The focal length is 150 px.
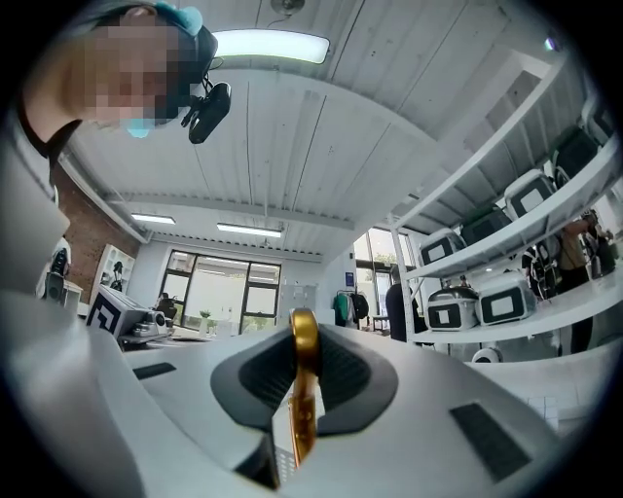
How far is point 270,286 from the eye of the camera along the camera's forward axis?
3.754 metres

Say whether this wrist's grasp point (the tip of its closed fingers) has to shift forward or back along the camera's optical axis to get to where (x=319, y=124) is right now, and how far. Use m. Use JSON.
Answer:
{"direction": "forward", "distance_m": 1.101}

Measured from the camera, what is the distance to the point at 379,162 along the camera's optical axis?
5.141 feet

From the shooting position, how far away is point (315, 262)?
3.947 m

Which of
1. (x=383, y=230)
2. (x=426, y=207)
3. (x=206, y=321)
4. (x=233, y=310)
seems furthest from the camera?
(x=383, y=230)

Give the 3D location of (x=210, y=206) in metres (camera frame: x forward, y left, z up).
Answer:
(2.055, 1.609, 0.666)

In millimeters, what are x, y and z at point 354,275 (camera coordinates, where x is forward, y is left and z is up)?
(4040, -1255, -794)

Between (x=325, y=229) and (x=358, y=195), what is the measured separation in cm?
103.9

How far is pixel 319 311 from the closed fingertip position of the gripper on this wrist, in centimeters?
337.4

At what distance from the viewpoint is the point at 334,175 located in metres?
1.784

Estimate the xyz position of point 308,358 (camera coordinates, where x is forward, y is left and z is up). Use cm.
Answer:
(8.6, 0.2, -7.5)

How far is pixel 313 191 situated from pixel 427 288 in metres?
5.364

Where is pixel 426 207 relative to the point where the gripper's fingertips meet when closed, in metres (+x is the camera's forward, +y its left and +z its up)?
(0.735, -0.809, 0.332)

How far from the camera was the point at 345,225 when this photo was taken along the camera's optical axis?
260.2cm

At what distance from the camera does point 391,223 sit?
3.636 ft

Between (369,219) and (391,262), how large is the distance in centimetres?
334.4

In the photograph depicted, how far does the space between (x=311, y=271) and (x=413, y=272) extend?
306.2 cm

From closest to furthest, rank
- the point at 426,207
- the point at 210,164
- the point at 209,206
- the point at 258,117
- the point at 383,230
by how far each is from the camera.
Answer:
the point at 426,207 → the point at 258,117 → the point at 210,164 → the point at 209,206 → the point at 383,230

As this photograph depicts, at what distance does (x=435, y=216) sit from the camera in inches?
37.00

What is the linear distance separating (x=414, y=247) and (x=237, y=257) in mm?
6309

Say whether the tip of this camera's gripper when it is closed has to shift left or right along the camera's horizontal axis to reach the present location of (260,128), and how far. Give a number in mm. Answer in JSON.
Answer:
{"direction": "left", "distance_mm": 509}

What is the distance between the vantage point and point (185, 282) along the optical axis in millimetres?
3136

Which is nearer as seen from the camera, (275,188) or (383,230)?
(275,188)

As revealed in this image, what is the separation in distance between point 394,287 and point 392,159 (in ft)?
4.942

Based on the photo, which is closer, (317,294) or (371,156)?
(371,156)

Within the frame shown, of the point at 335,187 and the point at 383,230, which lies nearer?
the point at 335,187

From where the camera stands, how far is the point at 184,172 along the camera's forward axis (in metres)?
1.551
